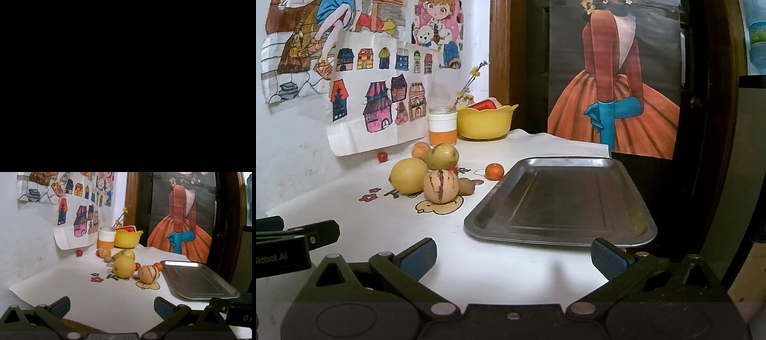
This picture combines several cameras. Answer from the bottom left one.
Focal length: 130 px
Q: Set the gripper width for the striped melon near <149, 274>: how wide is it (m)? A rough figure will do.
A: 0.05 meters
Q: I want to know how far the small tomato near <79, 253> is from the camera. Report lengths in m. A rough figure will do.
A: 0.46 meters
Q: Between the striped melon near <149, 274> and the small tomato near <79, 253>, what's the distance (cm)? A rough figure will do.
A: 27 centimeters
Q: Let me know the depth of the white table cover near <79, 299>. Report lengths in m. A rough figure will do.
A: 0.22 meters
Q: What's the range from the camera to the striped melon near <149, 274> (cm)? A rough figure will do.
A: 29 centimeters
